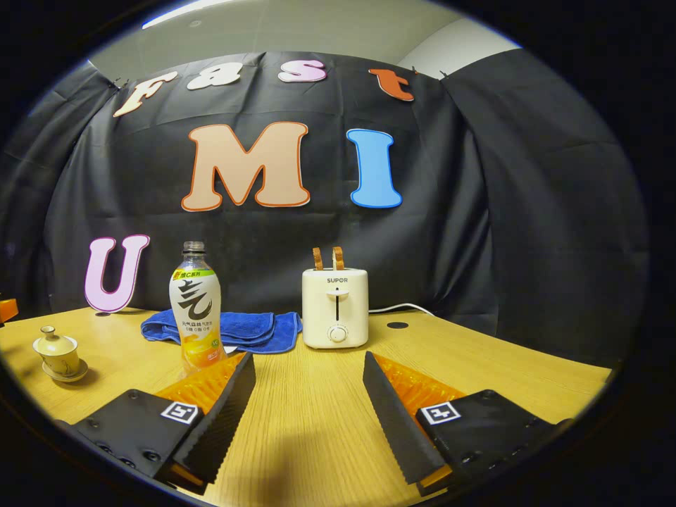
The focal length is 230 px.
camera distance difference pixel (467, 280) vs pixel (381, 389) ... 618 millimetres
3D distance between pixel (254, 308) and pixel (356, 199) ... 517 millimetres
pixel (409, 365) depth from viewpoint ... 331 millimetres
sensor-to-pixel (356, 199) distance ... 713 millimetres
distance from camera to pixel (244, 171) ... 607 millimetres
